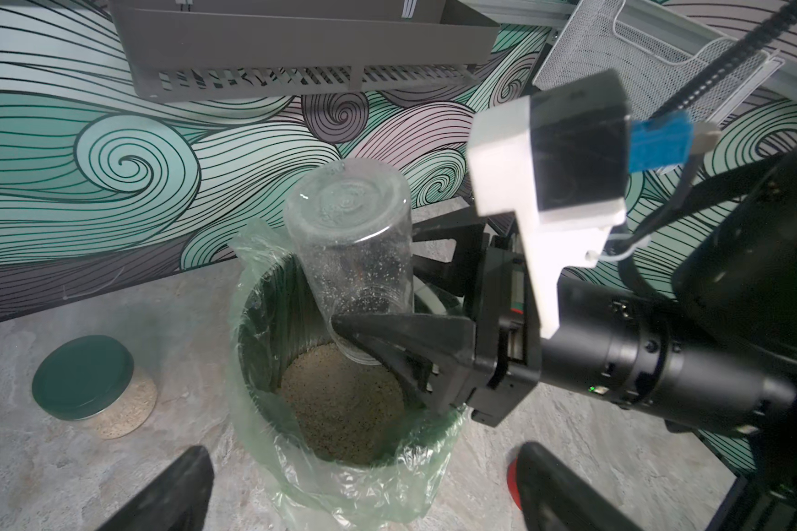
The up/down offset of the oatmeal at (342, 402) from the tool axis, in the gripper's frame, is 24 centimetres down.
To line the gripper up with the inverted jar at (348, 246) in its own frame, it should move 1 centimetre left and 4 centimetres up.
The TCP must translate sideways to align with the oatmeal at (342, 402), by 3 centimetres left.
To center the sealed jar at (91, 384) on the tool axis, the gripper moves 29 centimetres left and 15 centimetres down.
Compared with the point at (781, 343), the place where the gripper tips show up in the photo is lower.
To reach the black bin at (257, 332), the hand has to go left.
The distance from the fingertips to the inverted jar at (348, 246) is 8 centimetres.
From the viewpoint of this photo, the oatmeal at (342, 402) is 42 centimetres away.
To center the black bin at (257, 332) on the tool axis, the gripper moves 9 centimetres left and 7 centimetres down.
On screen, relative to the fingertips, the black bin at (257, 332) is higher.
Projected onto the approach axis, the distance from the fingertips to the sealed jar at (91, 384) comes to 18 centimetres.
